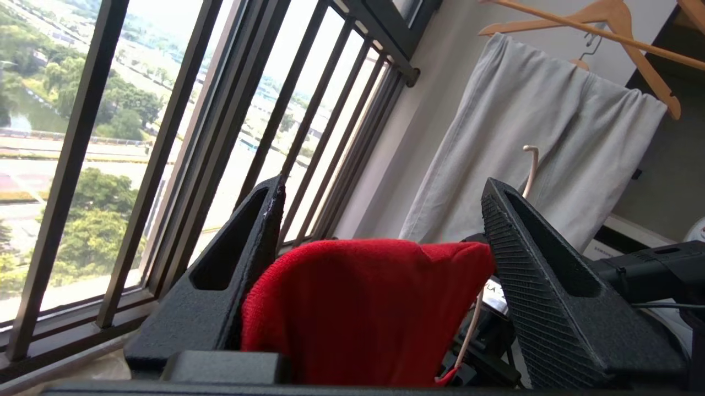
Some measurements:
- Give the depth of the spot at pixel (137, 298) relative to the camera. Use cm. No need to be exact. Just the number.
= 74
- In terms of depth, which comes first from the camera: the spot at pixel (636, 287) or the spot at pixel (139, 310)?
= spot at pixel (636, 287)
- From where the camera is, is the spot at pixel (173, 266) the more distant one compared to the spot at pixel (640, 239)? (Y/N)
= N.
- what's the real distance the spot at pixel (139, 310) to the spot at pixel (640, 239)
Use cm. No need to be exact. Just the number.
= 163
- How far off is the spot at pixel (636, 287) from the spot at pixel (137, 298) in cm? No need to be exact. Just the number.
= 84
